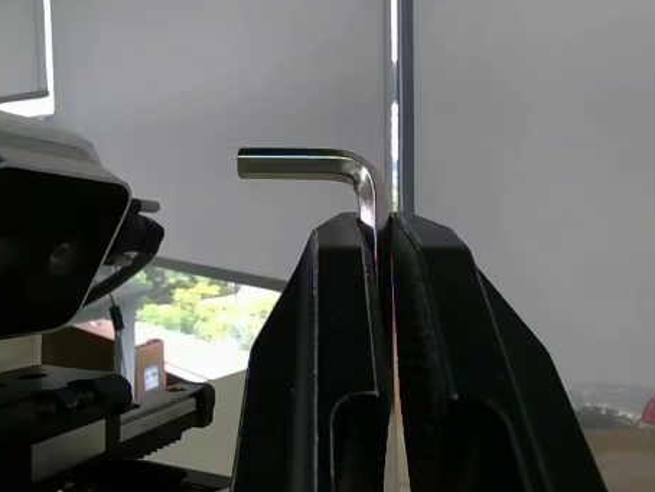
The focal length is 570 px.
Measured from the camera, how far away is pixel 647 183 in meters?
0.63

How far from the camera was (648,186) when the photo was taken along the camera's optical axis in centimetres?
62.8

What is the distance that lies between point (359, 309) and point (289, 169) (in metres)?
0.04

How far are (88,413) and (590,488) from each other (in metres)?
0.11

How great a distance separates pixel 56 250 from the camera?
12.3cm

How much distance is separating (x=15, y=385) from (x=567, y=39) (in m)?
0.69

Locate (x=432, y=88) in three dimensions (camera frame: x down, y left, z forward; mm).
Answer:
(-213, -141, 764)

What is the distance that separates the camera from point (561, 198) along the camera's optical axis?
684mm

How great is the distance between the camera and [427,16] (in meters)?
0.75

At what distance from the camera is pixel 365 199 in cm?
10.1

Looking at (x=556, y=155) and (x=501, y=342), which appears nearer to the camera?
(x=501, y=342)

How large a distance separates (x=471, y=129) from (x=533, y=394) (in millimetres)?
720

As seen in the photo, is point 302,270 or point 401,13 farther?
point 401,13

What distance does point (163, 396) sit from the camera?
0.17 meters

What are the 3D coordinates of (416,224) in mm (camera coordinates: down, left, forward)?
(-3, -14, 89)

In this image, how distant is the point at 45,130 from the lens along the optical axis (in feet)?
0.40

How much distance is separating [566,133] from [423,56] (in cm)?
21.5

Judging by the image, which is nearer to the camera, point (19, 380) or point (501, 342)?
point (501, 342)

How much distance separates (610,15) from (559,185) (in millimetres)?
197

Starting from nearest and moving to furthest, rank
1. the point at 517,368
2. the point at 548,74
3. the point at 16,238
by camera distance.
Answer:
the point at 517,368, the point at 16,238, the point at 548,74

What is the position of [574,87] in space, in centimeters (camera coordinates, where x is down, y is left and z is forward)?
(-18.4, -28.5, 65.5)

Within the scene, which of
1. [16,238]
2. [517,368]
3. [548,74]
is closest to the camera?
[517,368]

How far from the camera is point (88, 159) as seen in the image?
0.13 metres
